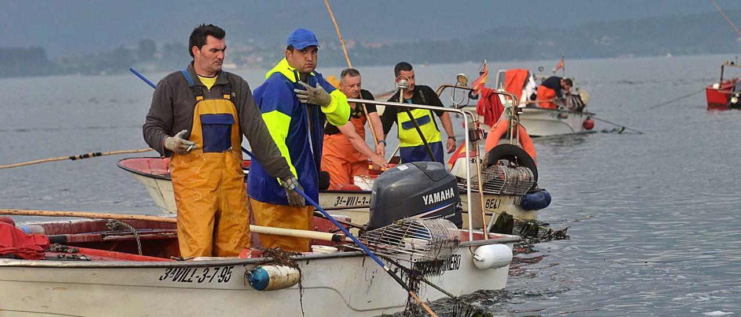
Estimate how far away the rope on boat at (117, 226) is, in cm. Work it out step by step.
Edges: (106, 219), (142, 251)
True size ≈ 38.4 cm
Apparent size = sqrt((142 - 106)^2 + (251 - 219)^2) = 48 px
Focal length ≈ 2270 px
Distance from the camera = focal length * true size / apparent size = 2270 * 38.4 / 48 = 1816.0 cm
